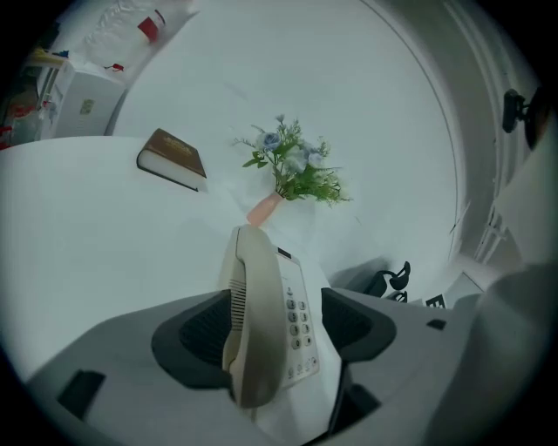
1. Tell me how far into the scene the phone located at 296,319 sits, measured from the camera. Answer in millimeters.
roughly 170 mm
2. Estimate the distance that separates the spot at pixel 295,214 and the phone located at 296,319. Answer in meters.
roughly 0.437 m
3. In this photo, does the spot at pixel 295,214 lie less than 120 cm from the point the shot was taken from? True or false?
true
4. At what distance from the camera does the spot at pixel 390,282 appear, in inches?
roughly 27.7 in
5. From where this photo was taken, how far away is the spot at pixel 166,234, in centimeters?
roughly 16.5 cm
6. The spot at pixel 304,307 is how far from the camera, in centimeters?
roughly 19.9 cm
